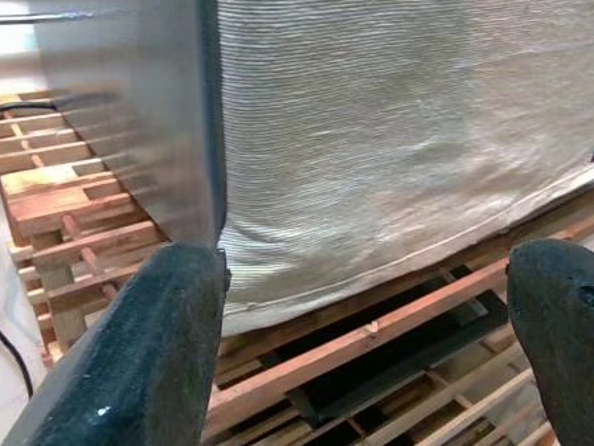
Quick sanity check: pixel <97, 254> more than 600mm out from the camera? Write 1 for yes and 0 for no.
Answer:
0
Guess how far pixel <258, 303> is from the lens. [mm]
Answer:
Its depth is about 272mm.
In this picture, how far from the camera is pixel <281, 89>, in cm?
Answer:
Looks like 22.2cm.
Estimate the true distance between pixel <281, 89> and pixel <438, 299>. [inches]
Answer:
Best guess: 7.3in.
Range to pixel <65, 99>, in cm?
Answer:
Depth: 54.1cm.
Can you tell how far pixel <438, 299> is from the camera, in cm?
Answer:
It's about 34.0cm away.
